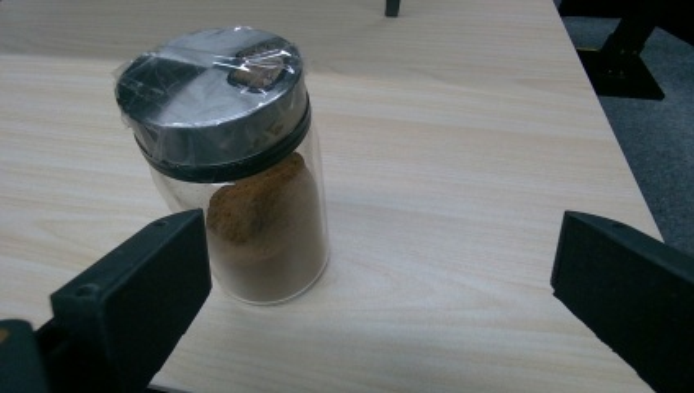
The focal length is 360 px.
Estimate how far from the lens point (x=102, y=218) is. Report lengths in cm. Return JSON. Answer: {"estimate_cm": 17.4}
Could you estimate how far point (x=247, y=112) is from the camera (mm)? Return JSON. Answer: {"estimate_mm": 76}
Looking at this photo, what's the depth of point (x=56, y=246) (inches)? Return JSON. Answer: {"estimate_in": 6.5}
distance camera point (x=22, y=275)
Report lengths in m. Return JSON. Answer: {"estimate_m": 0.154}
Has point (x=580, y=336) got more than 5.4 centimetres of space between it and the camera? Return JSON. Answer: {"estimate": true}
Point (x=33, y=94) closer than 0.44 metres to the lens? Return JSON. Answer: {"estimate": true}
